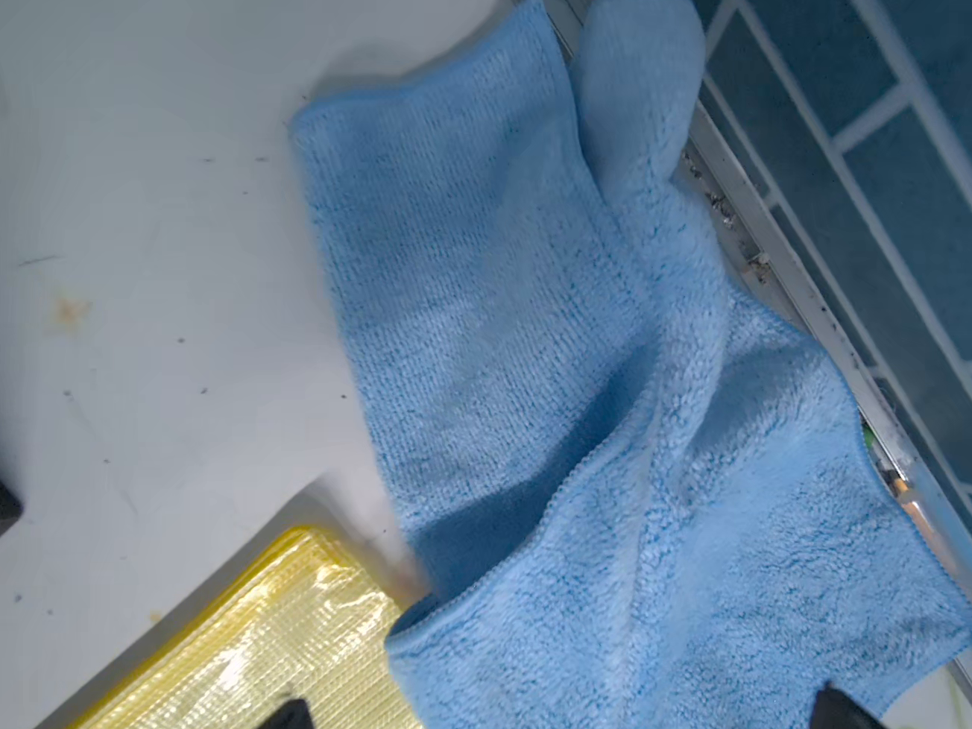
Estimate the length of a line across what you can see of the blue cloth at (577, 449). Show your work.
Actual size ≈ 17.4 cm
Edge pixels: (406, 530), (813, 340)
Size in pixels = √((813 - 406)² + (530 - 340)²) = 449 px
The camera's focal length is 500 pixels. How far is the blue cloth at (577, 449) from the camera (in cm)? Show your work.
Distance from the camera = focal length × actual size / size in pixels = 500 × 17.4 / 449 = 19.4 cm
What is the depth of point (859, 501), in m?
0.21
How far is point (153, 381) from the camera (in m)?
0.18
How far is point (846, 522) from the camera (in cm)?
21.0
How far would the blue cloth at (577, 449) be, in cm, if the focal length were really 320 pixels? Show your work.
Distance from the camera = focal length × actual size / size in pixels = 320 × 17.4 / 449 = 12.4 cm
